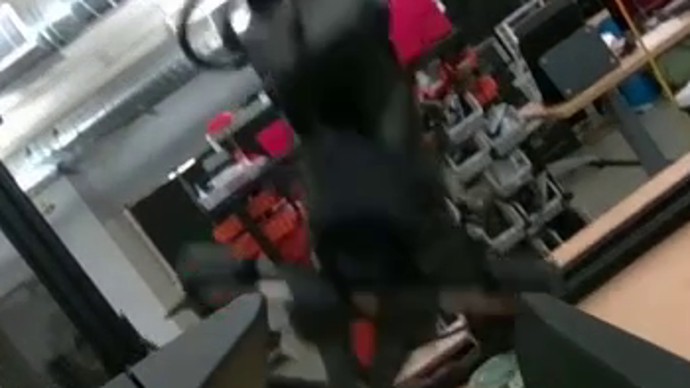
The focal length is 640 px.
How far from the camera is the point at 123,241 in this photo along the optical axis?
4.89 meters

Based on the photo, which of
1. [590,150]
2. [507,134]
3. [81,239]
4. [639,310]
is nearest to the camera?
[639,310]

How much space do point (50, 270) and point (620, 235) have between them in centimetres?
65.7

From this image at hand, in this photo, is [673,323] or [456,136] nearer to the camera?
[673,323]

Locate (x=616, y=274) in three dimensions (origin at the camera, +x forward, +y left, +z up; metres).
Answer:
(0.727, -0.307, -0.092)

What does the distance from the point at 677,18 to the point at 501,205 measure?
0.92 meters

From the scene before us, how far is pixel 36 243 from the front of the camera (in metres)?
0.68

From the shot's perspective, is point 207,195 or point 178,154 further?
point 178,154

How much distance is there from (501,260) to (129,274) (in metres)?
4.93

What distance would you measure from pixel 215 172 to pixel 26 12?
198.7cm

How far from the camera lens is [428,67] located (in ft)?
7.67

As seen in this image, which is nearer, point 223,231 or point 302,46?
point 302,46

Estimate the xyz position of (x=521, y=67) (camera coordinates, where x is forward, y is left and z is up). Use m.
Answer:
(2.395, -0.654, 0.467)

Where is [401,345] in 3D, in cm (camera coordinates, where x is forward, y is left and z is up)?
(29.1, -2.6, -7.0)

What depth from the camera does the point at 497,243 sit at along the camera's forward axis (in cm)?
228.4

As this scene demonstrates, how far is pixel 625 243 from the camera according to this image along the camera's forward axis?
2.435 feet

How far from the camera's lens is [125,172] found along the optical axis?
16.020 ft

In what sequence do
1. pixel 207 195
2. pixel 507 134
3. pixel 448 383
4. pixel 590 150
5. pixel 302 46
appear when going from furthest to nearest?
pixel 590 150 → pixel 207 195 → pixel 507 134 → pixel 448 383 → pixel 302 46

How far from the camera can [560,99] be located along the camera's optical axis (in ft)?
7.61

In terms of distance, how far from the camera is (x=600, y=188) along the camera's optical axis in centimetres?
361.7

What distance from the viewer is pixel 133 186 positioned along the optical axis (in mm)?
4883

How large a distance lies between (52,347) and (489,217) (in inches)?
147.93

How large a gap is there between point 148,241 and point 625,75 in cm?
373.3
